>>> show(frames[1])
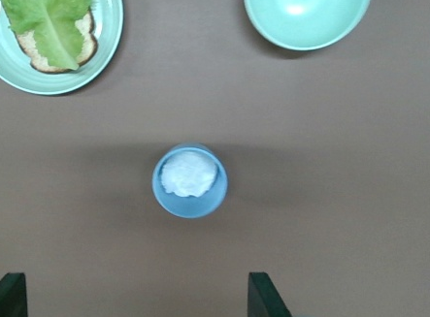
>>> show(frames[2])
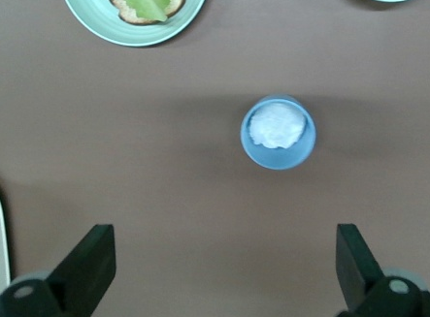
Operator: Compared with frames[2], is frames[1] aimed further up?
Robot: yes
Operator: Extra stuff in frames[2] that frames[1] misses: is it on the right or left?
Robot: left
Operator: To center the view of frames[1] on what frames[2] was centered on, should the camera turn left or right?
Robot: left
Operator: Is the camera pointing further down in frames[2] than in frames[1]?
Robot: yes
